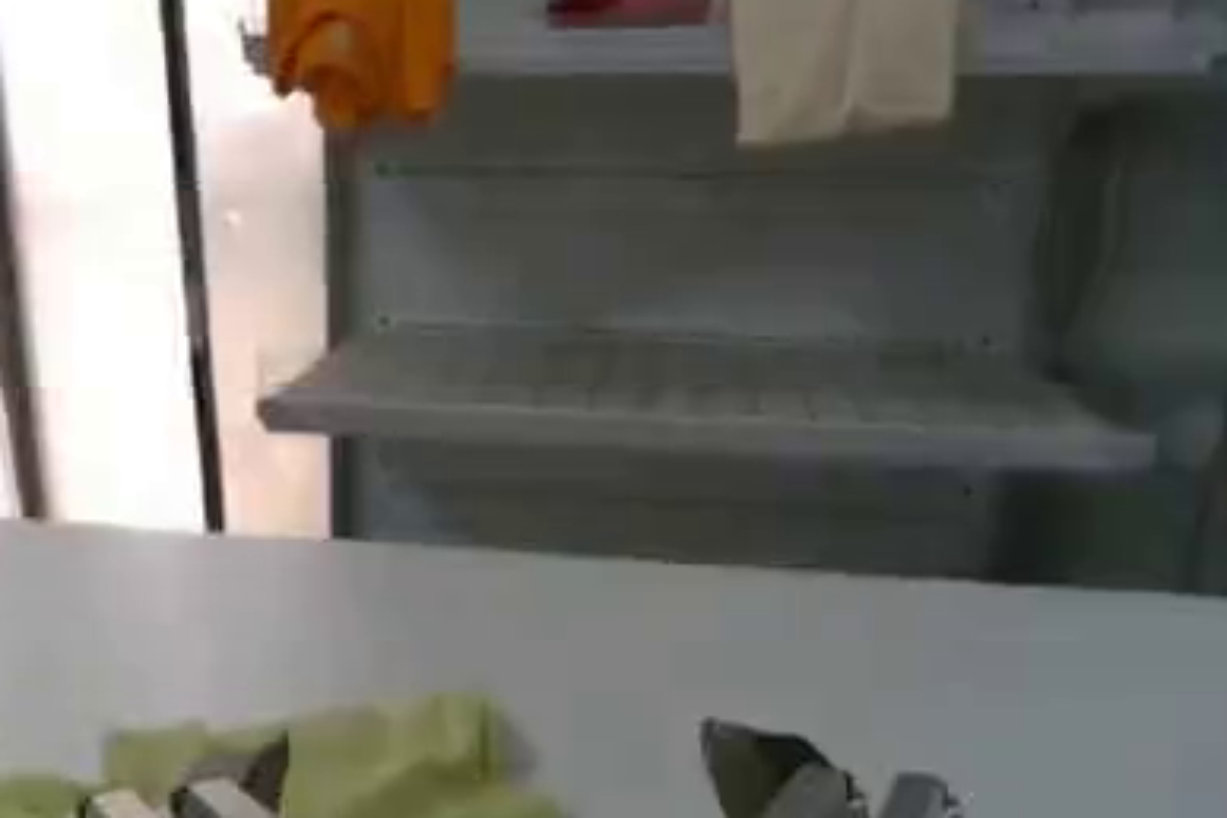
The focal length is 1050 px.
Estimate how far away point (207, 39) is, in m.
1.598
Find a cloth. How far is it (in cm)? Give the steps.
Pixel: (841, 20)
Endpoints: (734, 57), (955, 34)
Size in pixels = √((955 - 734)² + (57 - 34)²) = 222 px
True size ≈ 19.1 cm
Distance from the camera = focal length × true size / size in pixels = 1050 × 19.1 / 222 = 90.3 cm
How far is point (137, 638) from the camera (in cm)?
47.6
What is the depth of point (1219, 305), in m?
1.234
